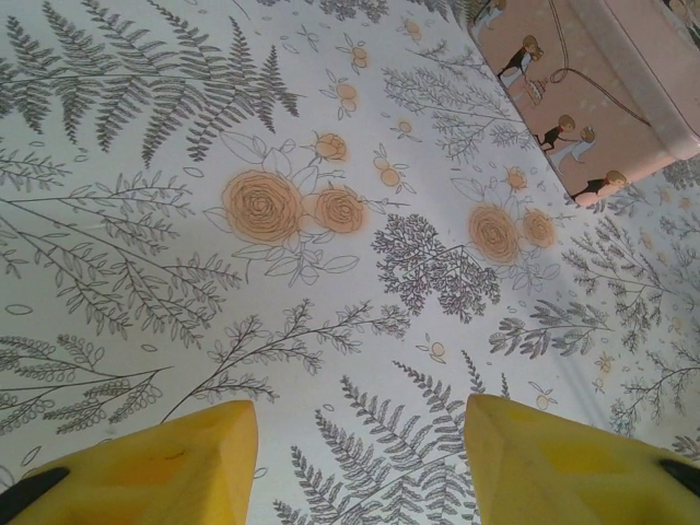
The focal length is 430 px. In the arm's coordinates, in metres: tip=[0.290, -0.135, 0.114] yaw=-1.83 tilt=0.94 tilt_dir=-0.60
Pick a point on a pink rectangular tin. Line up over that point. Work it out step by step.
Pink rectangular tin: at (598, 76)
Going straight down, the gripper lands at: (263, 435)
Offset right in the picture ≈ 0.186 m
Offset up in the picture ≈ 0.212 m
Picture right, in the arm's axes = (cos(yaw), sin(yaw)) = (cos(-1.83), sin(-1.83)) = (-0.256, -0.967)
Picture up, in the arm's axes = (-sin(yaw), cos(yaw)) = (0.967, -0.256)
Move = offset right × picture right + offset up × picture up = 0.186 × (-0.256, -0.967) + 0.212 × (0.967, -0.256) = (0.157, -0.234) m
Target = tip + move = (0.290, -0.135) + (0.157, -0.234) = (0.447, -0.369) m
Distance to move = √(0.157² + (-0.234)²) = 0.282 m
Lined up to begin with (within 0.02 m)? 0.282 ≥ 0.02, so no
